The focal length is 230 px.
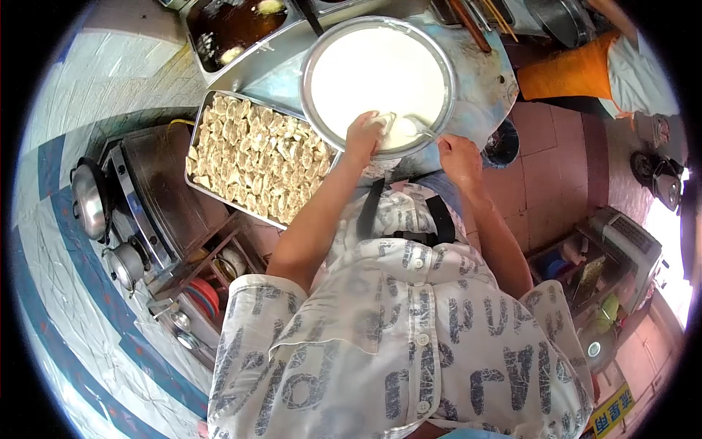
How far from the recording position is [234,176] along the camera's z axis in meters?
0.599

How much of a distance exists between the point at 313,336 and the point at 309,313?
3.6cm

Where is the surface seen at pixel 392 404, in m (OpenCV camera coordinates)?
(0.032, 0.154, 0.154)

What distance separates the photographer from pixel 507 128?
0.926 meters

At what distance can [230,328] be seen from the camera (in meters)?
0.239

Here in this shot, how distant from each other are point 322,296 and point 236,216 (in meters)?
1.472

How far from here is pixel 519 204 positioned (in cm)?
130.8

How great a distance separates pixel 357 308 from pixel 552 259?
6.865ft

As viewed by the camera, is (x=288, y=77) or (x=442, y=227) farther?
(x=288, y=77)

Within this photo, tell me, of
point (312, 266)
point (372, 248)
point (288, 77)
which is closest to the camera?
point (372, 248)

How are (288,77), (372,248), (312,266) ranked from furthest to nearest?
1. (288,77)
2. (312,266)
3. (372,248)

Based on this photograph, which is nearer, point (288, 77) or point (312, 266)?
point (312, 266)

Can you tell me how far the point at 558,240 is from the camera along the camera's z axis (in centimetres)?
135.5

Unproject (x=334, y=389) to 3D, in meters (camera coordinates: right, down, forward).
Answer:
(-0.020, 0.149, 0.172)

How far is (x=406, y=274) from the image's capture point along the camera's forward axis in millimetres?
297

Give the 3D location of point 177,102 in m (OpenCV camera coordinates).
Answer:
(-0.768, -0.555, 0.611)

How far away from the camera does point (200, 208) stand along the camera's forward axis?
3.685ft

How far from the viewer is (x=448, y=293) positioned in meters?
0.237

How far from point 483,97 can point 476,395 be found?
2.315 feet

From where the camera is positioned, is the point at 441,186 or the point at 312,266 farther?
the point at 441,186

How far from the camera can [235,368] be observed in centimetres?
18.3

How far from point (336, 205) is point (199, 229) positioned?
1060mm

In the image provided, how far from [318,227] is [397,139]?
0.994ft
